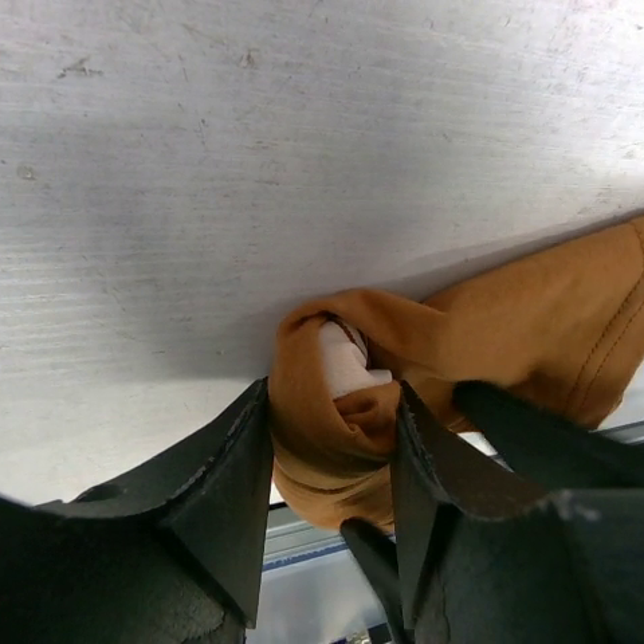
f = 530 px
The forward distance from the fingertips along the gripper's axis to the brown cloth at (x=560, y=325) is 19 mm.
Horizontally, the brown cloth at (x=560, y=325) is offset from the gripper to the right.
